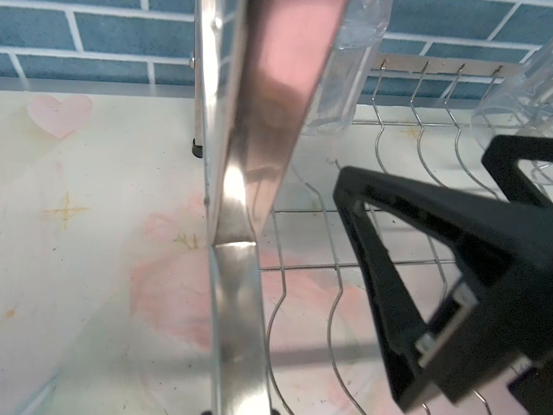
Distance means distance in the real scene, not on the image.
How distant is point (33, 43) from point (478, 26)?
42.5 cm

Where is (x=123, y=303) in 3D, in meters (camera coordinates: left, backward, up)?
(0.102, -0.206, -0.060)

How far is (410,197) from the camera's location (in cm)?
9.8

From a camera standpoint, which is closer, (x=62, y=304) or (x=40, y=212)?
(x=62, y=304)

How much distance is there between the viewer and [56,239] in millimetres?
216

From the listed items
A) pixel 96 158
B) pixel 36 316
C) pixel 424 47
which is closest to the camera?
pixel 36 316

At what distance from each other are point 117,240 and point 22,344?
8.2cm

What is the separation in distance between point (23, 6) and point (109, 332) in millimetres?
259

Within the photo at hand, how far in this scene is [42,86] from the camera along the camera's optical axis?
0.958 ft

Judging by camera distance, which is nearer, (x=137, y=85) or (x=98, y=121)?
(x=98, y=121)

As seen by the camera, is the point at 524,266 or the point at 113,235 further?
the point at 113,235

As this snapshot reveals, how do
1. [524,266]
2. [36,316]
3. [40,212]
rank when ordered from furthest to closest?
[40,212] > [36,316] > [524,266]

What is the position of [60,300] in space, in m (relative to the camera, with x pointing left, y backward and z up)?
(0.141, -0.197, -0.056)

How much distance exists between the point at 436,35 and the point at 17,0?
0.382 m

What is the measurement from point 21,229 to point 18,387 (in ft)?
0.326

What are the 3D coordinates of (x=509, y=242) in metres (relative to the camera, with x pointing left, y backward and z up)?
(-0.049, -0.077, -0.008)

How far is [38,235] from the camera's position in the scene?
215mm

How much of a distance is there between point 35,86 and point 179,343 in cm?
26.2

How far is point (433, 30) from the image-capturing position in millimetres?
360

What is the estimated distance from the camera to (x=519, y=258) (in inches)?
2.91

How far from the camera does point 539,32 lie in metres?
0.389

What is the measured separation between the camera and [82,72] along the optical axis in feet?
1.033

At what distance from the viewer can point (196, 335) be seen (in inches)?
8.17
